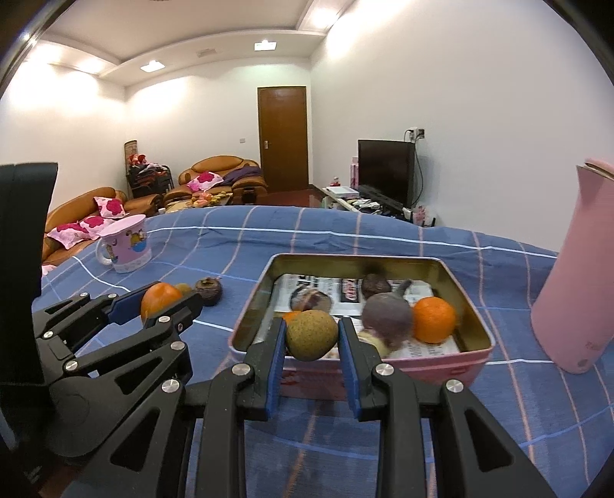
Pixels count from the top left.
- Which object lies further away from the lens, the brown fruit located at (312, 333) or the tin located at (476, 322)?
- The tin.
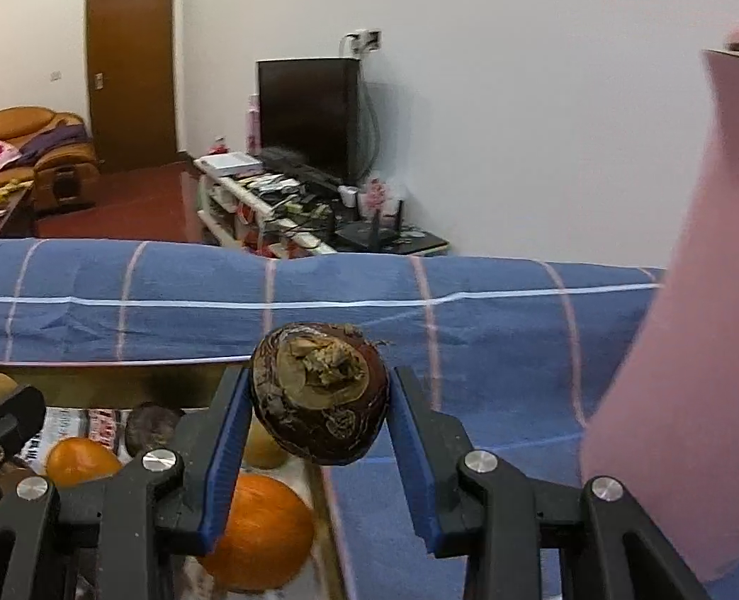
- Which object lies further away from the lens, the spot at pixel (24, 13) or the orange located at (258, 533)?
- The spot at pixel (24, 13).
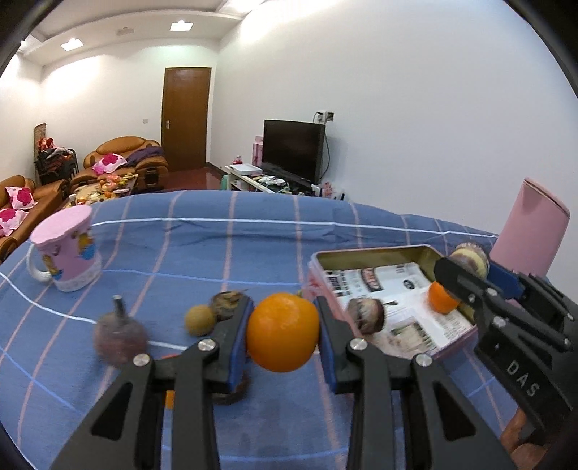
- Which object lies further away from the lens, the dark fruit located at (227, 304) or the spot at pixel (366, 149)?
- The spot at pixel (366, 149).
